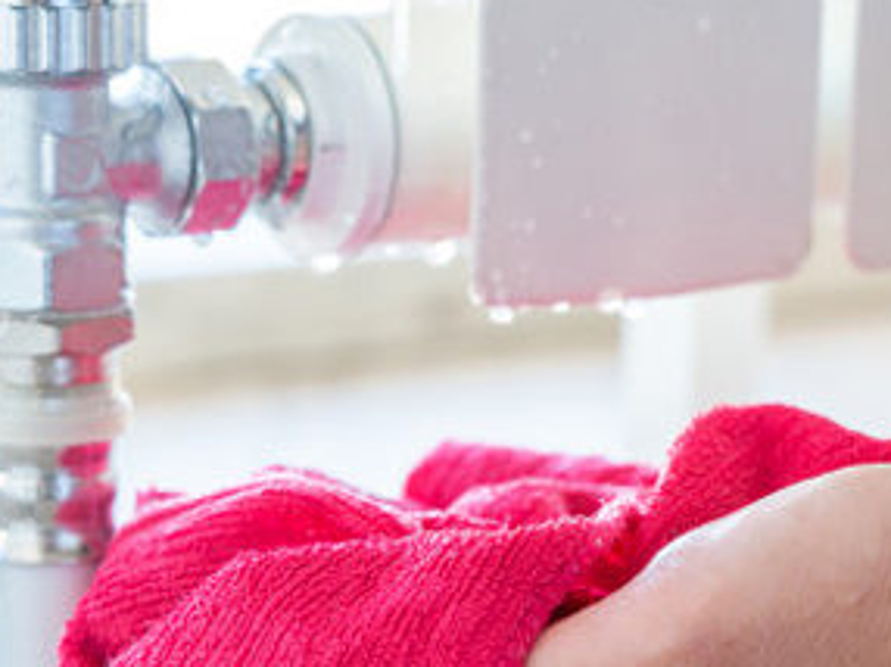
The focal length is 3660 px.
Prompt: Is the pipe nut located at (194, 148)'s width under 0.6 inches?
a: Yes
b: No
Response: b

